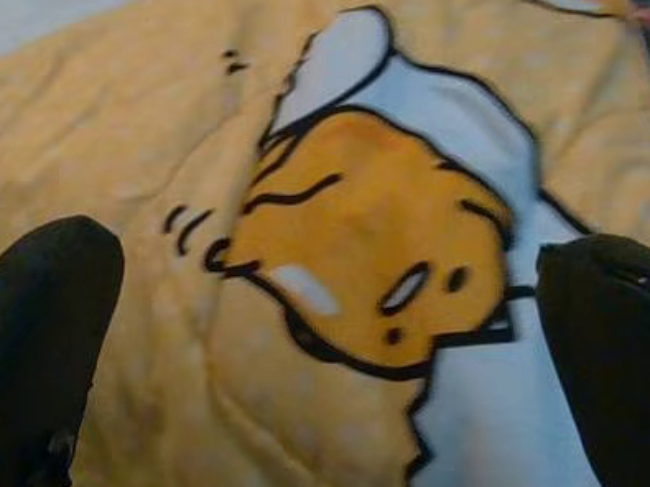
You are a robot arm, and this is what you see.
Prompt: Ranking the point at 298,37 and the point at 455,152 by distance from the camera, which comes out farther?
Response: The point at 298,37

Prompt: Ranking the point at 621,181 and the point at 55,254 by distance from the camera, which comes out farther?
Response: The point at 621,181

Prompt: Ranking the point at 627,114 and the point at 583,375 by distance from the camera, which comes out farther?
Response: The point at 627,114

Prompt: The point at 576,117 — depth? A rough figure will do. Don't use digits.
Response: Thirty-four centimetres

